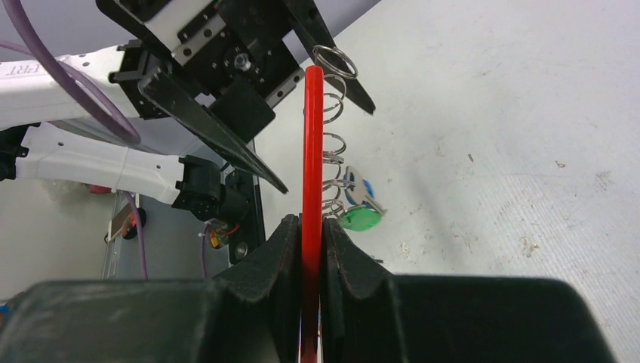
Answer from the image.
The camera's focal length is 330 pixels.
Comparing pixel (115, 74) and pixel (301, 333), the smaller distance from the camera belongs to pixel (301, 333).
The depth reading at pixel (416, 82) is 19.7 in.
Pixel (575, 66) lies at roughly 14.7 in from the camera.
